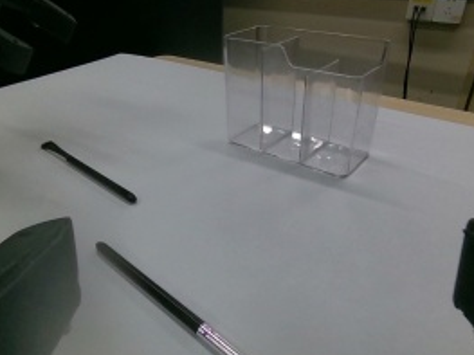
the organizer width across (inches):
5
